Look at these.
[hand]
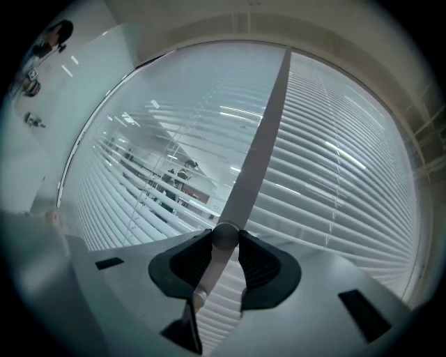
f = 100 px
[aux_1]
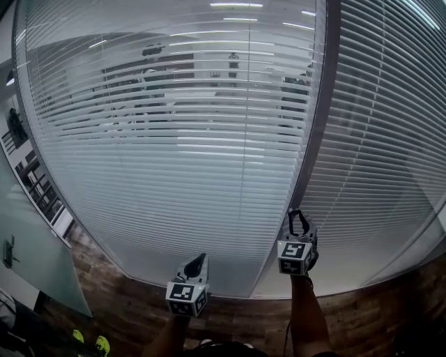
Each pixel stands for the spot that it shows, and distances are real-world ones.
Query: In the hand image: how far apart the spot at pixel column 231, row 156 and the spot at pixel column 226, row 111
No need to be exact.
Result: 11 centimetres
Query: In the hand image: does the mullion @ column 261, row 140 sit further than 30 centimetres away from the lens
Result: Nope
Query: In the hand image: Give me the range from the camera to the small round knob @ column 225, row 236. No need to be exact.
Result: 11 centimetres
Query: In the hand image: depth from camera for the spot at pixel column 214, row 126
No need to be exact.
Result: 19 centimetres
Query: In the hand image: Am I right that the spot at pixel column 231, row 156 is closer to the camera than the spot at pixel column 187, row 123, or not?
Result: Yep
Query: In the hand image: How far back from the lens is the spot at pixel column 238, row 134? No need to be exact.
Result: 17 centimetres
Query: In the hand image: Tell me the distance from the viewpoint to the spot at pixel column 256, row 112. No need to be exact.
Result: 18 centimetres
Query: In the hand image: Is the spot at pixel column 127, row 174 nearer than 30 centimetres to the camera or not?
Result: Yep
